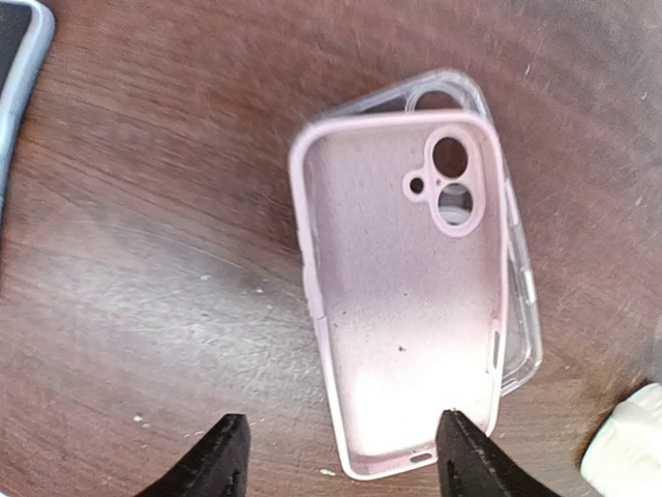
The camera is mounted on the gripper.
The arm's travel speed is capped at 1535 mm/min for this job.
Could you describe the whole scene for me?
A pale pink phone case lies with its open side up on a brown wood-grain surface, partly covering a transparent case beneath it. Two black gripper fingertips reach in from the bottom, and light reflects off the worn surface on the left. Part of a dark object with a light blue rim shows at the upper left, and a white object is cut off at the lower right.
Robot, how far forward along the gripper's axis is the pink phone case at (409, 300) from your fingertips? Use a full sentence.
The axial distance from the jaws to the pink phone case at (409, 300) is 4.9 centimeters.
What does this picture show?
It shows a pink phone case lying on top of a clear one on a dark wooden surface, with two dark gripper fingers at the bottom edge.
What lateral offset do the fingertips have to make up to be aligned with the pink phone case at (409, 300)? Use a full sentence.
The lateral shift required before the jaws line up with the pink phone case at (409, 300) is 2.6 centimeters right.
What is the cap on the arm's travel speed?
The arm's travel speed is capped at 1535 mm/min.
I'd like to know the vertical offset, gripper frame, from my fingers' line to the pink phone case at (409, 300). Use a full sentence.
The vertical component of the pink phone case at (409, 300)'s offset from the gripper axis, in the wrist image, is 1.6 centimeters up.
